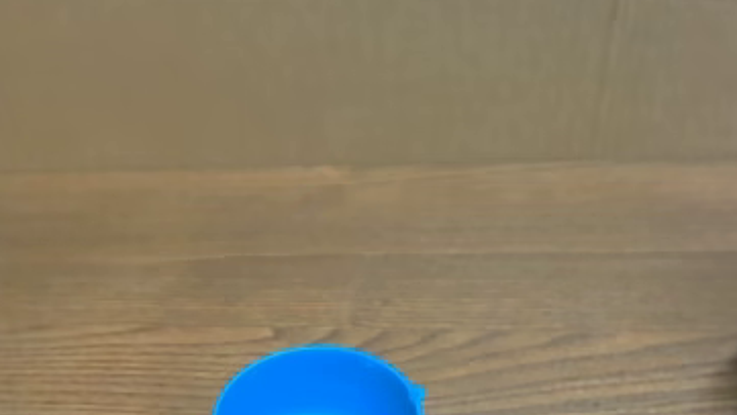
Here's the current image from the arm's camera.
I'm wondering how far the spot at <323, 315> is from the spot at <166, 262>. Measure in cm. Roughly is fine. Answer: approximately 14 cm
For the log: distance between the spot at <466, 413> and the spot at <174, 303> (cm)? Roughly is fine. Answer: approximately 20 cm
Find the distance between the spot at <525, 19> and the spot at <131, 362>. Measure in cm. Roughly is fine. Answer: approximately 41 cm
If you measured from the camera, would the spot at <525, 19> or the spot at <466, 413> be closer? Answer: the spot at <466, 413>
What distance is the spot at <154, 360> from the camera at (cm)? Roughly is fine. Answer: approximately 37 cm
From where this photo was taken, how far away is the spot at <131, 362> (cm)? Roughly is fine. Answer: approximately 37 cm
